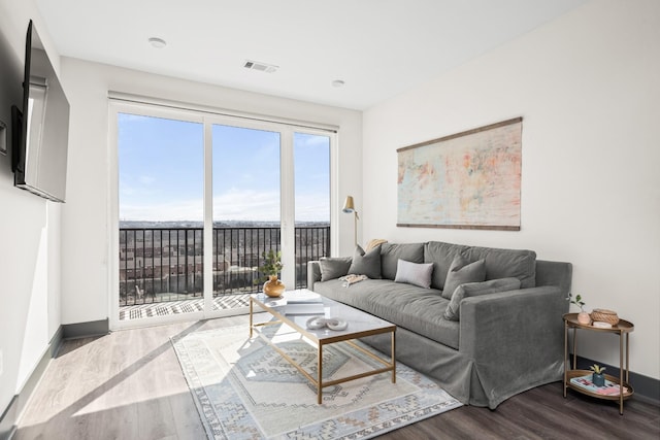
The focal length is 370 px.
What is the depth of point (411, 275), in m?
3.621
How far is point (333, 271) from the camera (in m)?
4.215
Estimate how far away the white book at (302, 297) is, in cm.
333.0
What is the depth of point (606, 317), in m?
2.279
